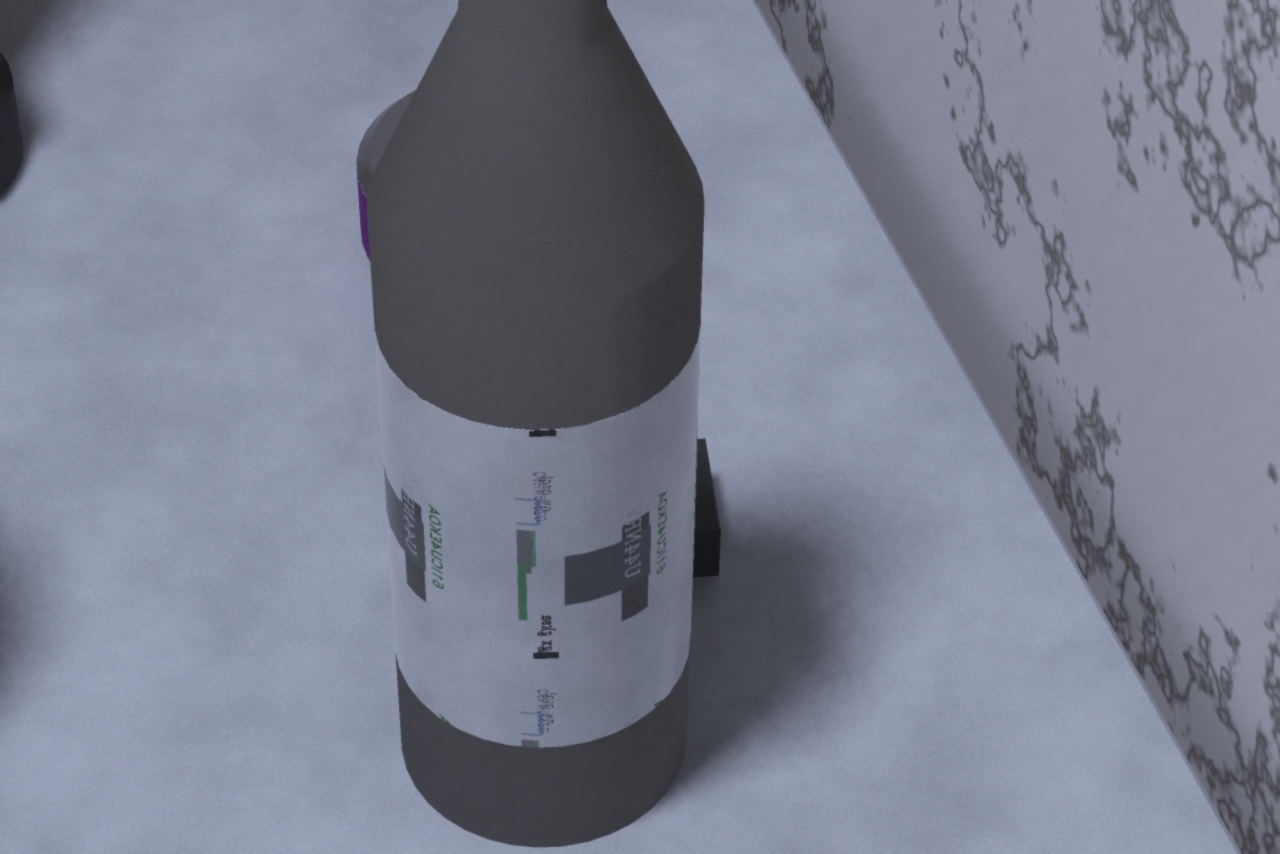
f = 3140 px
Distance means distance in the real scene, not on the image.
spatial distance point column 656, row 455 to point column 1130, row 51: 7.2 inches
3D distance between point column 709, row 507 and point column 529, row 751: 4.5 inches
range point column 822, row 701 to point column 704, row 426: 4.3 inches
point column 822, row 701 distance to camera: 33.2 inches
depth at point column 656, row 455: 28.6 inches
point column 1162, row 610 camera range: 34.3 inches
